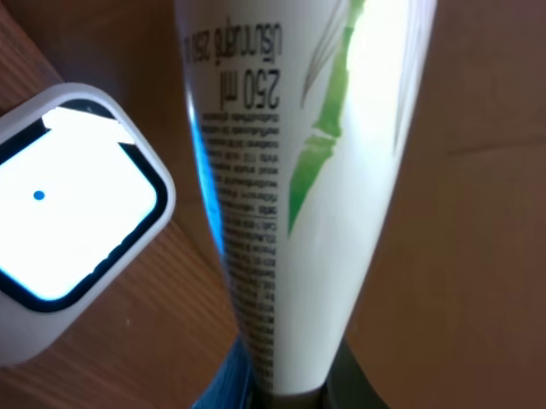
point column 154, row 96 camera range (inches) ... 10
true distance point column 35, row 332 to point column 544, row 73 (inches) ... 10
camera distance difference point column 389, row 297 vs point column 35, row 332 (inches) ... 6
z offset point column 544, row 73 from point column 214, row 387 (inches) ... 4
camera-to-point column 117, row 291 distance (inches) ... 10
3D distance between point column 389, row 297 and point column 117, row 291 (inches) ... 9
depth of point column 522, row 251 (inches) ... 10
